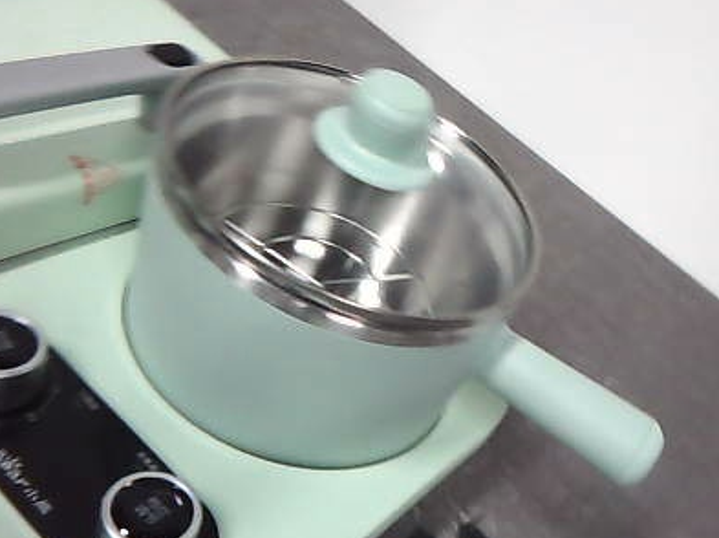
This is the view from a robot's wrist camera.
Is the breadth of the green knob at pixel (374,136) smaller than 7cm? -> Yep
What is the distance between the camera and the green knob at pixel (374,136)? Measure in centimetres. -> 30.4
